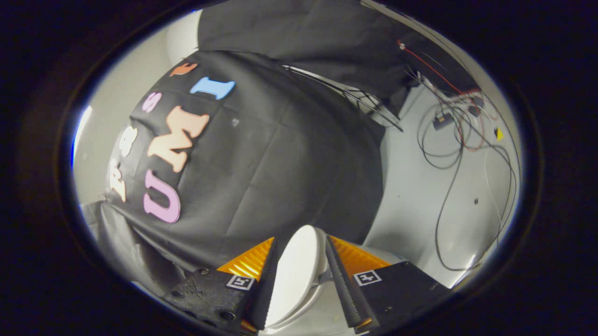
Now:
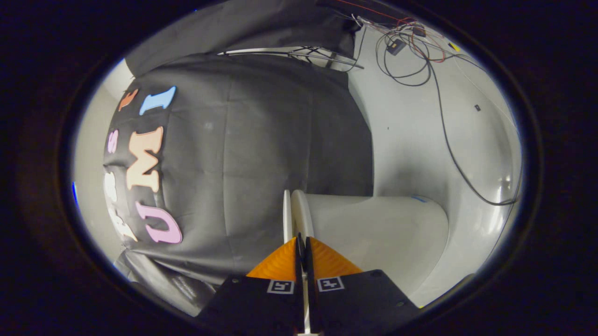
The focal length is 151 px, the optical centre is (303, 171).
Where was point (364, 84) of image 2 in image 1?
[396, 147]
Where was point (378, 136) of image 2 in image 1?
[387, 197]
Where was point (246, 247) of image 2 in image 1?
[236, 250]
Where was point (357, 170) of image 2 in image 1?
[359, 219]
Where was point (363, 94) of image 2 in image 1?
[390, 157]
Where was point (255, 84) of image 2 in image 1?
[309, 118]
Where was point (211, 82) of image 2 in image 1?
[270, 97]
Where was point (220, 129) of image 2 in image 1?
[262, 147]
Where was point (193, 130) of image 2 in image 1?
[236, 135]
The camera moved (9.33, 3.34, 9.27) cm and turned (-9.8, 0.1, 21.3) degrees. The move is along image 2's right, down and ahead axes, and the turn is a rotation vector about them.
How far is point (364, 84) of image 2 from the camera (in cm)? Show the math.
In image 1: (396, 147)
Lens distortion: too large to triangulate
Depth ≈ 47.1 cm
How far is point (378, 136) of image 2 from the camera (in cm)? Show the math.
In image 1: (387, 197)
Lens distortion: too large to triangulate
Depth ≈ 43.4 cm
